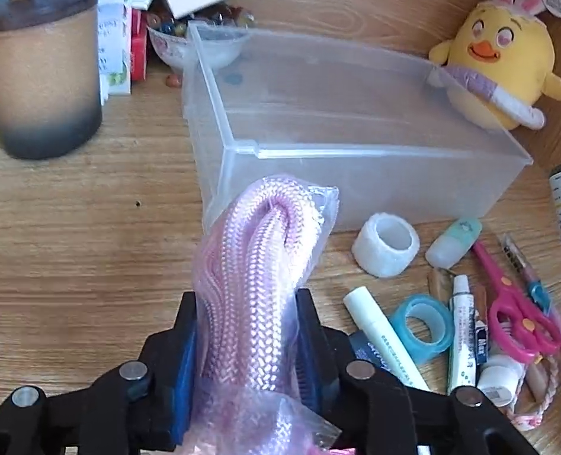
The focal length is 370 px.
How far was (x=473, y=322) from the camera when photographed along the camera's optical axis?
19.1 centimetres

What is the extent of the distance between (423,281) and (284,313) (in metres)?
0.163

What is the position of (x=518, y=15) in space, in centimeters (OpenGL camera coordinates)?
(30.9, 25.9, -32.8)

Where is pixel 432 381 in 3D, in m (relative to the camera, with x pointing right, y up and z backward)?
(0.091, -0.091, -0.187)

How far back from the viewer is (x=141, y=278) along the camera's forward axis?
0.187 m

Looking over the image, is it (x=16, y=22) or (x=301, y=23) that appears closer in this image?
(x=16, y=22)

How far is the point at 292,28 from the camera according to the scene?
397mm

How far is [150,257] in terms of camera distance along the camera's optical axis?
0.198 meters

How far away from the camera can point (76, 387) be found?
13.9 cm

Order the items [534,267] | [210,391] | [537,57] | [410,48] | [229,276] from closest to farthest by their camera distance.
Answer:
[210,391] → [229,276] → [534,267] → [537,57] → [410,48]

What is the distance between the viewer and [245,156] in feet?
0.521

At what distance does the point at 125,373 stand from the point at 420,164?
0.627 ft

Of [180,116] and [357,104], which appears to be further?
[357,104]

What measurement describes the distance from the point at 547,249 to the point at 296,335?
33.8cm

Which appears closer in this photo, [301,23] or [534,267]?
[534,267]

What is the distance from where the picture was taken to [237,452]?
76 millimetres

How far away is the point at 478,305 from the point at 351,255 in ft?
0.296

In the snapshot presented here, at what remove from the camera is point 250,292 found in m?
0.106

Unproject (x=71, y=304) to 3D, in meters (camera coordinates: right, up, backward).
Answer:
(-0.108, -0.042, -0.165)

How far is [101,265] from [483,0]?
1.922 feet

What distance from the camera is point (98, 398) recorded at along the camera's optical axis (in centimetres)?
6.6

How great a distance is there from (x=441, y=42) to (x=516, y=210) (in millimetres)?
280

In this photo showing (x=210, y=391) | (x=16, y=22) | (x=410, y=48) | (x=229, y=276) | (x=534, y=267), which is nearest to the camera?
(x=210, y=391)
